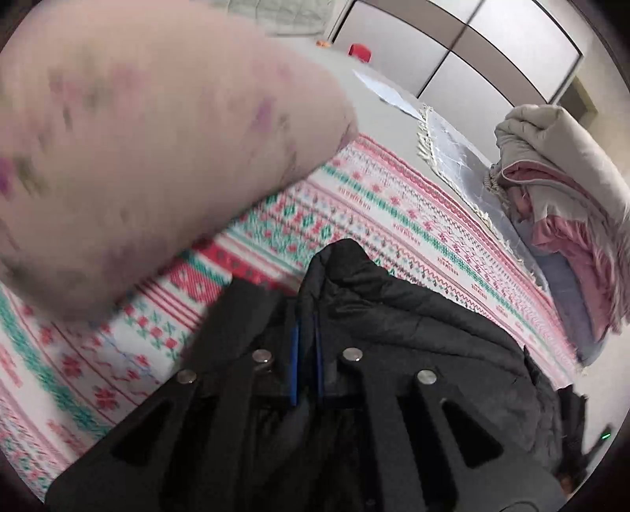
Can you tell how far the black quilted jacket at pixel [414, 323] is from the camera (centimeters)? 15.1 cm
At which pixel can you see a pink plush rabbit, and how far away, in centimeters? not in frame
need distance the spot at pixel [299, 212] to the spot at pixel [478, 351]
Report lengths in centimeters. 20.2 cm
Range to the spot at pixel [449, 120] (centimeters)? 129.8 cm
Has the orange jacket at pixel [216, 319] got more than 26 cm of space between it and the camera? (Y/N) orange jacket not visible
